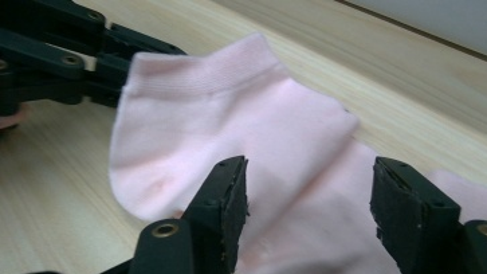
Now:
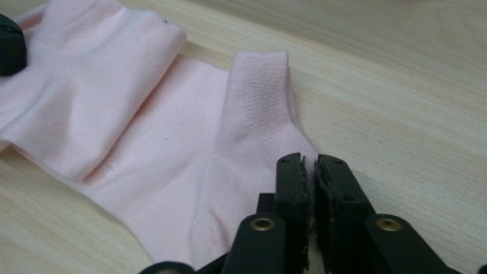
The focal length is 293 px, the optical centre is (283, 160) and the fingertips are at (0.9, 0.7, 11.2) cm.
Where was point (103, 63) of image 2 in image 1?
[278, 136]
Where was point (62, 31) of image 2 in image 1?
[233, 91]
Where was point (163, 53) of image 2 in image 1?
[339, 139]
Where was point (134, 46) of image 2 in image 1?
[315, 128]
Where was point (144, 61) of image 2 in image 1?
[321, 144]
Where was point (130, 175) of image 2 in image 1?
[285, 262]
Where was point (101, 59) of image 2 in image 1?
[277, 132]
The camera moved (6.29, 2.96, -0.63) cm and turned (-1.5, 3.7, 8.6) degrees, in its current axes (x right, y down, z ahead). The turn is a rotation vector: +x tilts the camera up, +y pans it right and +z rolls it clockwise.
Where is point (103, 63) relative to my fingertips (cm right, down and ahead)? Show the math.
Match in image 1: (278, 136)
Lens distortion: small
Corrected for the turn = (278, 136) rotated by (1.5, -3.7, -8.6) degrees = (255, 131)
Parallax in x = 255 - 103 = 152 px
Pixels from centre = 255 - 283 = -28 px
Depth = (focal length * move right - pixels from centre * move ahead) / parallax = (293 * 6.29 - (-28) * (-0.63)) / 152 = (1842.97 - 17.64) / 152 = 1825.33 / 152 = 12.0 cm
Right of the camera = (x - centre x) * depth / focal length = (103 - 283) * 12.0 / 293 = -7.4 cm
Down from the camera = (y - centre y) * depth / focal length = (63 - 160) * 12.0 / 293 = -4.0 cm
From the fingertips = (right, down, depth) - fingertips = (-7.4, -4.0, 12.0) - (0.9, 0.7, 11.2) = (-8.3, -4.7, 0.8) cm
Would the fingertips close on that exact spot? no
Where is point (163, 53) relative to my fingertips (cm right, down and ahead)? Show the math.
Match in image 1: (339, 139)
Lens distortion: small
Corrected for the turn = (339, 139) rotated by (1.5, -3.7, -8.6) degrees = (315, 125)
Parallax in x = 315 - 163 = 152 px
Pixels from centre = 315 - 283 = 32 px
Depth = (focal length * move right - pixels from centre * move ahead) / parallax = (293 * 6.29 - 32 * (-0.63)) / 152 = (1842.97 - (-20.16)) / 152 = 1863.13 / 152 = 12.3 cm
Right of the camera = (x - centre x) * depth / focal length = (163 - 283) * 12.3 / 293 = -5.0 cm
Down from the camera = (y - centre y) * depth / focal length = (53 - 160) * 12.3 / 293 = -4.5 cm
From the fingertips = (right, down, depth) - fingertips = (-5.0, -4.5, 12.3) - (0.9, 0.7, 11.2) = (-5.9, -5.2, 1.1) cm
Would the fingertips close on that exact spot? no
